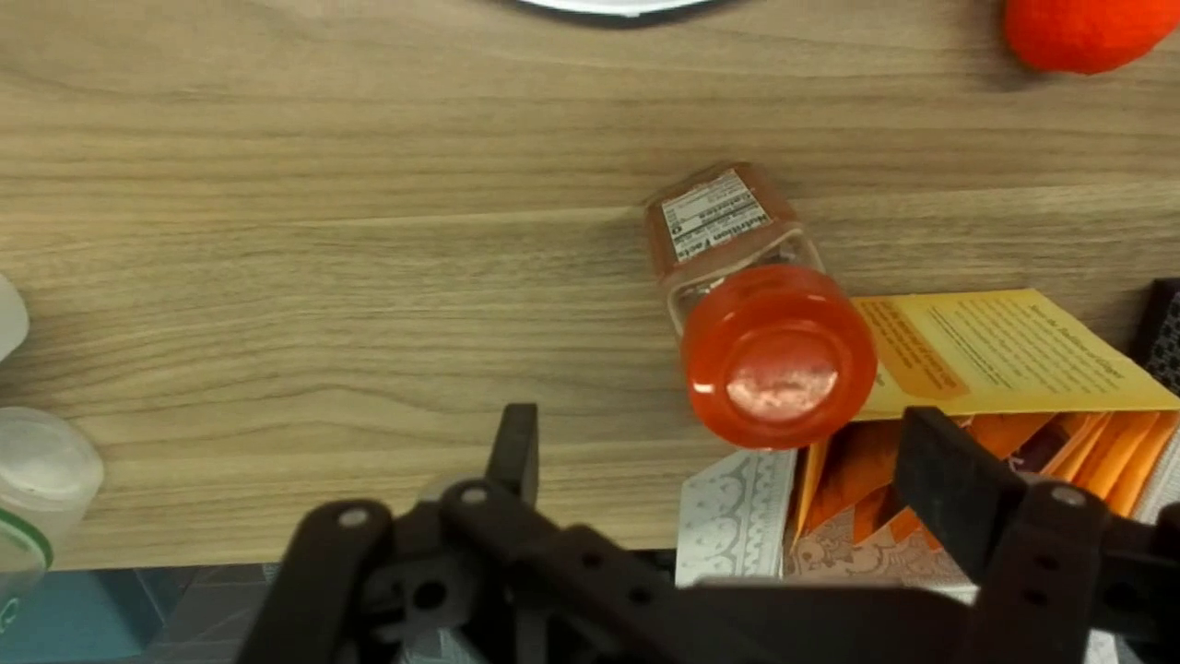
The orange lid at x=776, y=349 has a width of 0.043 meters.
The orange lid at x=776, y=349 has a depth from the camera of 0.153 meters.
